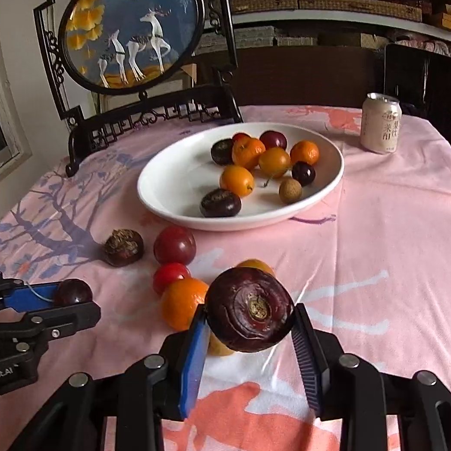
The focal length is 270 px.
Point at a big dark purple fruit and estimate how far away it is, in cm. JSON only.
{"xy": [247, 306], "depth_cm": 11.1}
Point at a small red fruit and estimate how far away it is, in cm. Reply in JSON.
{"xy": [168, 272], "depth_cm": 20.4}
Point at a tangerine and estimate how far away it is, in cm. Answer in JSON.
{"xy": [181, 298], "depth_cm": 17.2}
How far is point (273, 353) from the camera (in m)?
0.173
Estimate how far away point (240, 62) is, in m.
0.998
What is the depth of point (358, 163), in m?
0.345
